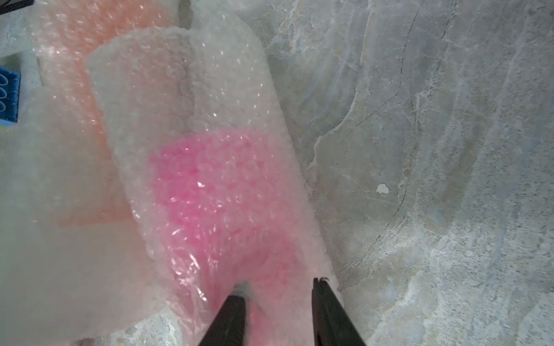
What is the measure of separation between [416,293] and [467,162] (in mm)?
92

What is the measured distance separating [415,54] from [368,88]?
43 mm

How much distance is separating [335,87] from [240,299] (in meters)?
0.160

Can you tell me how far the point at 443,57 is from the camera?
0.543 ft

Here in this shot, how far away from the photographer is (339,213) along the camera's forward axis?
0.165 metres

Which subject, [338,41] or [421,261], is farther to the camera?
[338,41]

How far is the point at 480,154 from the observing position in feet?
0.500

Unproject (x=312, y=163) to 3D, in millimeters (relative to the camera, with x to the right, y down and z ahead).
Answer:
(29, -7, 174)

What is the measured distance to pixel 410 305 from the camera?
0.149 m

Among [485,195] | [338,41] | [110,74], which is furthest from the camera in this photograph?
[338,41]

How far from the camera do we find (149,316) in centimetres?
17.8

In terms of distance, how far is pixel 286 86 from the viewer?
0.614ft

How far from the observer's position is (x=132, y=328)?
0.610ft

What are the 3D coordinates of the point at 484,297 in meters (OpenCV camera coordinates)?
(0.135, 0.076, 0.142)

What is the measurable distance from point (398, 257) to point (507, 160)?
0.317 feet

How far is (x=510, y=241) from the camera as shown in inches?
5.62

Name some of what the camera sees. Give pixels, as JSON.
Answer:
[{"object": "bubble wrap", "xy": [176, 91]}]
